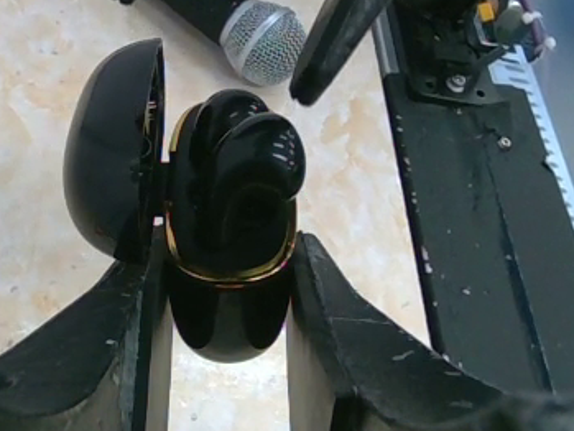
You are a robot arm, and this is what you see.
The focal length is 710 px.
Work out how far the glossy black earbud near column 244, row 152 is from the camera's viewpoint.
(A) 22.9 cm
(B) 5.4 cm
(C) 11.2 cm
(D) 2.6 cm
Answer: C
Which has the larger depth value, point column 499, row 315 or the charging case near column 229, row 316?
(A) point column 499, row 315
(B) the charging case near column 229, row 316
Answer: A
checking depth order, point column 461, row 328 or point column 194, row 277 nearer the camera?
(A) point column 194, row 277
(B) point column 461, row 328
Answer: A
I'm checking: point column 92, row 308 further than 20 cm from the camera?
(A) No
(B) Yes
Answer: A
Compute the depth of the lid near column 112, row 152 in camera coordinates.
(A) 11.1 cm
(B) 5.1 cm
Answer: A
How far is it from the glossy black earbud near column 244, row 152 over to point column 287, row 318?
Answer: 3.1 cm
